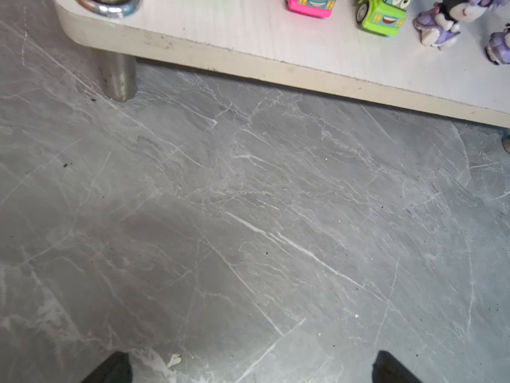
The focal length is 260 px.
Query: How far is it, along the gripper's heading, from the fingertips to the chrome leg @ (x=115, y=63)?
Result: 109 millimeters
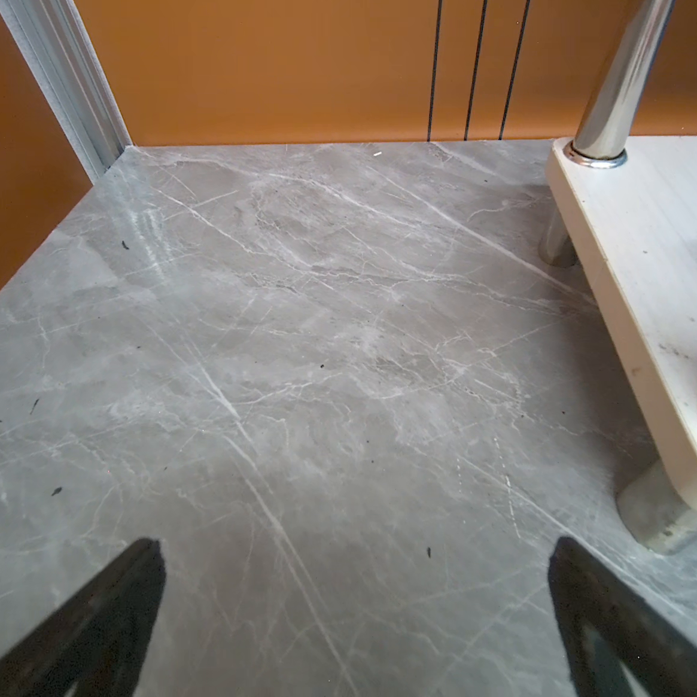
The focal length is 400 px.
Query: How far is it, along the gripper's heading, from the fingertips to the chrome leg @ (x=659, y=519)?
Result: 37 millimeters
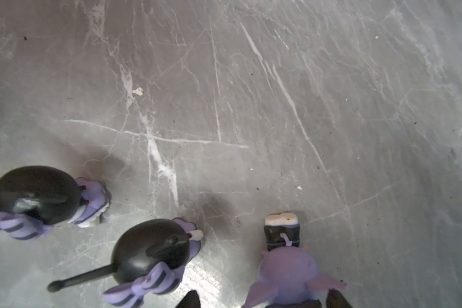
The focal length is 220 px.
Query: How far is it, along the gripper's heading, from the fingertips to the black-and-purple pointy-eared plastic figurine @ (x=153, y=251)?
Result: 10 millimeters
